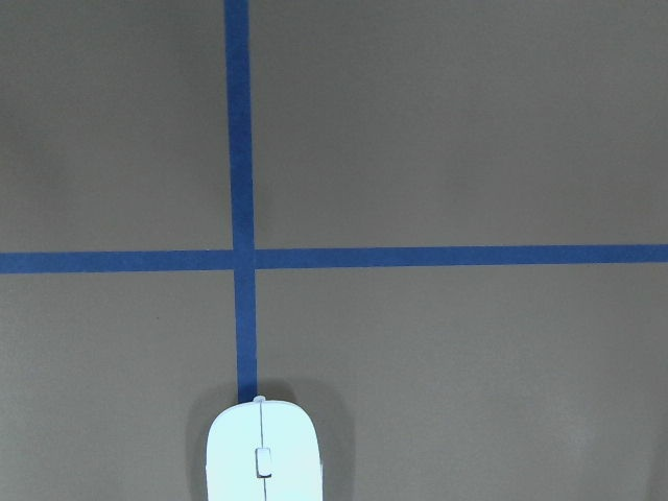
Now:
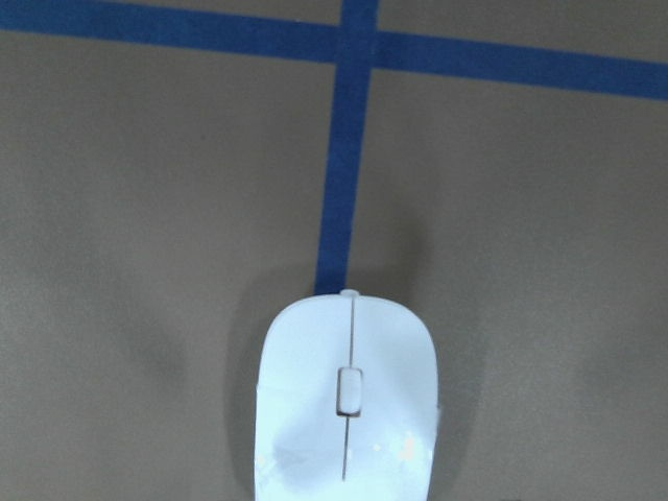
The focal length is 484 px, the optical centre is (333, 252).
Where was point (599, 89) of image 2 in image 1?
[390, 265]
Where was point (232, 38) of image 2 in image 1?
[169, 262]
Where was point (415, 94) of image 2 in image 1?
[283, 280]
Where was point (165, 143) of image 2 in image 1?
[133, 324]
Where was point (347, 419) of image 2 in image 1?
[263, 479]
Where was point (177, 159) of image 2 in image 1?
[142, 332]
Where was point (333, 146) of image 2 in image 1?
[238, 314]
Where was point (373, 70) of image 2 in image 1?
[256, 270]
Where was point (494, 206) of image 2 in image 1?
[341, 335]
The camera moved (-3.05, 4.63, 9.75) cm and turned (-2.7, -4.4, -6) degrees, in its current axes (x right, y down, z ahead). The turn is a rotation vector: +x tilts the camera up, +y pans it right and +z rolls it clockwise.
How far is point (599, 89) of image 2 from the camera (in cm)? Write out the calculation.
In image 1: (390, 265)
Lens distortion: small
Without the rotation = (390, 265) rotated by (2.7, 4.4, 6) degrees = (428, 250)
Disparity in x = 428 - 599 = -171 px
Pixels from centre = 428 - 333 = 95 px
Depth = (focal length * move right - pixels from centre * move ahead) / disparity = (484 * (-3.05) - 95 * 9.75) / (-171) = (-1476.2 - 926.25) / (-171) = -2402.45 / (-171) = 14.0 cm
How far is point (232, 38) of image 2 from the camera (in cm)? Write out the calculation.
In image 1: (169, 262)
Lens distortion: small
Without the rotation = (169, 262) rotated by (2.7, 4.4, 6) degrees = (210, 224)
Disparity in y = 224 - 38 = 186 px
Pixels from centre = 224 - 252 = -28 px
Depth = (focal length * move down - pixels from centre * move ahead) / disparity = (484 * 4.63 - (-28) * 9.75) / 186 = (2240.92 - (-273)) / 186 = 2513.92 / 186 = 13.5 cm
